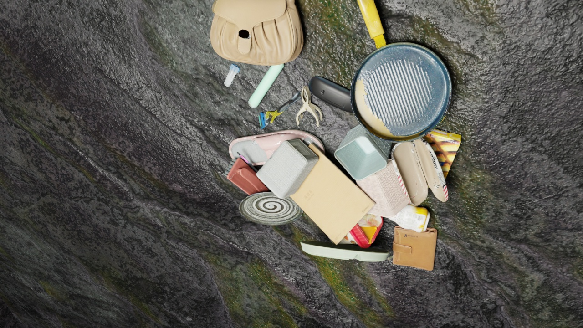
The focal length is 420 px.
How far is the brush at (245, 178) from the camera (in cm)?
113.0
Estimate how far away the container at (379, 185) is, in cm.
98.1
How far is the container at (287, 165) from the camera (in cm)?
99.2
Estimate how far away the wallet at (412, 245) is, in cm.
109.9
